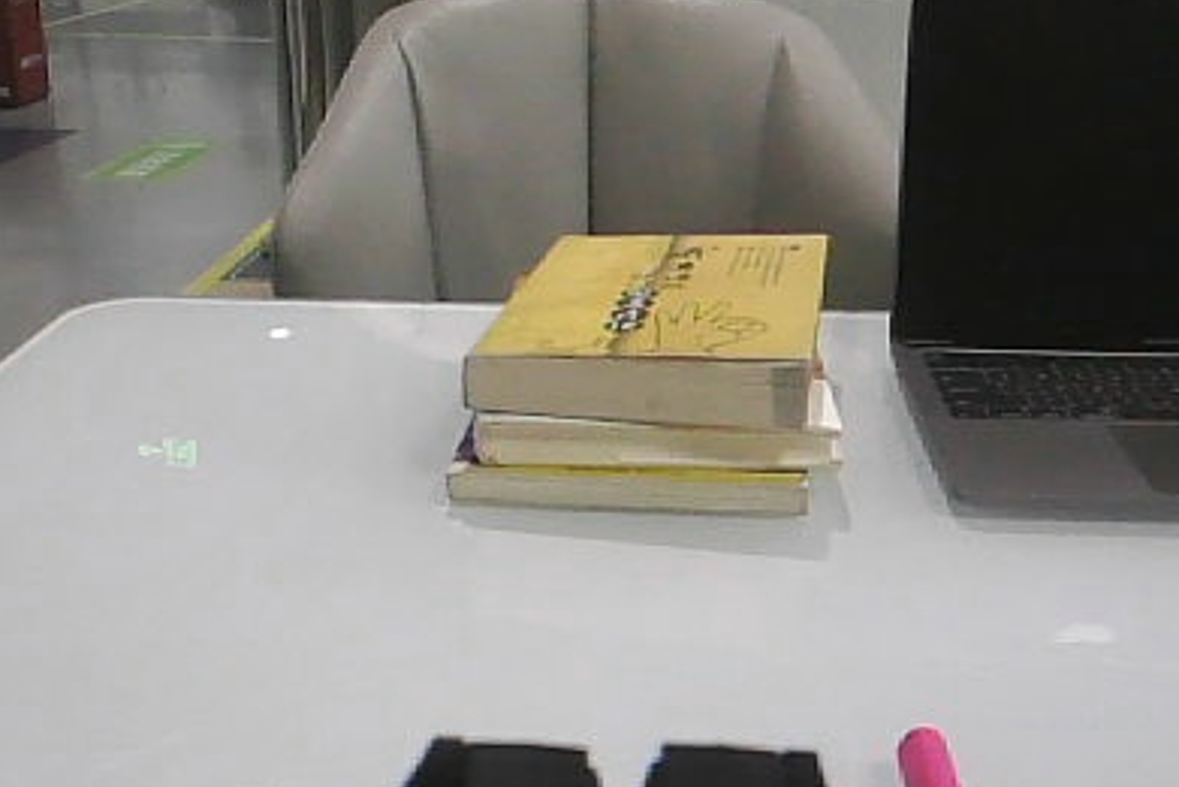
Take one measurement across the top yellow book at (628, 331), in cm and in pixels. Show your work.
True span ≈ 14.4 cm
Endpoints: (486, 331), (815, 331)
Apparent span = 815 − 486 = 329 px
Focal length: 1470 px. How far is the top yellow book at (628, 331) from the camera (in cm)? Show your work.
Depth = focal length × true span ÷ apparent span = 1470 × 14.4 ÷ 329 = 64.3 cm
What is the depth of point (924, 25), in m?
0.774
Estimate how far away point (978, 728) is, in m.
0.476
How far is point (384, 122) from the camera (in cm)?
110.8
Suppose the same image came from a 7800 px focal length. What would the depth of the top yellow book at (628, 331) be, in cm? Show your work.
Depth = focal length × true span ÷ apparent span = 7800 × 14.4 ÷ 329 = 341.4 cm
